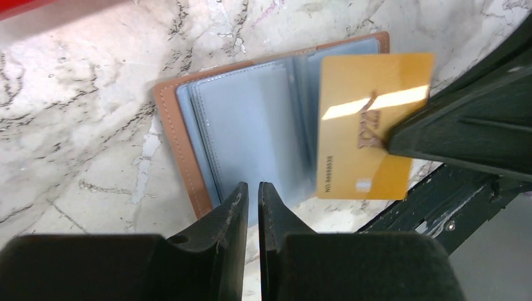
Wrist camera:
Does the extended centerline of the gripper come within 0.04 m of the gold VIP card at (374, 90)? no
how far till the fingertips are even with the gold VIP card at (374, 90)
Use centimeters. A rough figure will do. 3
